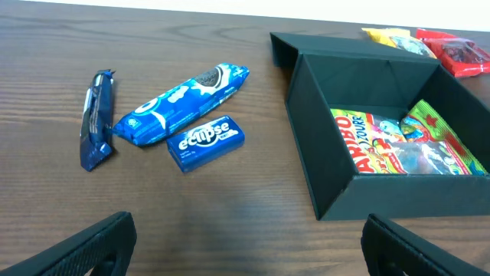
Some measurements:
In standard image coordinates, where y grows downward, which of the red packet seen at column 463, row 57 or the thin blue packet seen at column 182, row 104 has the smaller y value? -> the red packet
If the red packet seen at column 463, row 57 were pushed directly away from the thin blue packet seen at column 182, row 104, would it move to the right or left in the image? -> right
If this photo were converted to a disparity image with closer points shown lighter, which would be lighter, the thin blue packet seen at column 182, row 104 or the red packet seen at column 463, row 57? -> the thin blue packet
Picture this frame reflected across its horizontal center line. On which side of the thin blue packet seen at column 182, row 104, right or left, does the red packet seen at column 463, row 57 land? -> right
In a re-render with exponential distance fog, which would show stronger contrast, the thin blue packet seen at column 182, row 104 or the red packet seen at column 463, row 57? -> the thin blue packet
